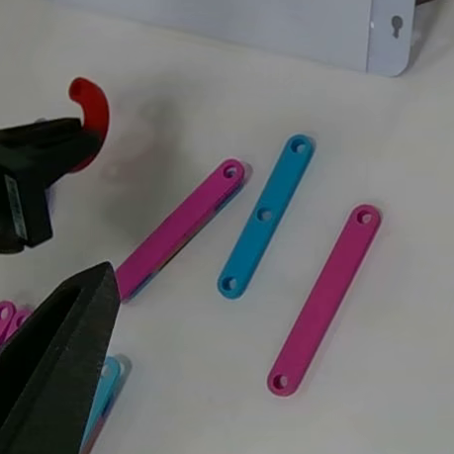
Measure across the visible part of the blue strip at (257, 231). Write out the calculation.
Physical size ≈ 12.0 cm
Edges: (225, 297), (305, 136)
Apparent size = √((305 - 225)² + (297 - 136)²) = 180 px
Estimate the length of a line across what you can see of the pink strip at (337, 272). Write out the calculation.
Physical size ≈ 13.0 cm
Edges: (276, 395), (371, 206)
Apparent size = √((371 - 276)² + (395 - 206)²) = 212 px
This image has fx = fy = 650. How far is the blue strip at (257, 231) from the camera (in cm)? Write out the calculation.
Distance from the camera = focal length × physical size / apparent size = 650 × 12.0 / 180 = 43.3 cm
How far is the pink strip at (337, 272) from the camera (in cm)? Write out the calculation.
Distance from the camera = focal length × physical size / apparent size = 650 × 13.0 / 212 = 39.9 cm
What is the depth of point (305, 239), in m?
0.416
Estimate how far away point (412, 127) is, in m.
0.414
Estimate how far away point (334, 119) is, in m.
0.433
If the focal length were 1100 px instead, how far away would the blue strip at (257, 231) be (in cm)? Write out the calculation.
Distance from the camera = focal length × physical size / apparent size = 1100 × 12.0 / 180 = 73.3 cm
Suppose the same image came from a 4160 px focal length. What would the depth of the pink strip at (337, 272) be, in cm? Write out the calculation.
Distance from the camera = focal length × physical size / apparent size = 4160 × 13.0 / 212 = 255.1 cm
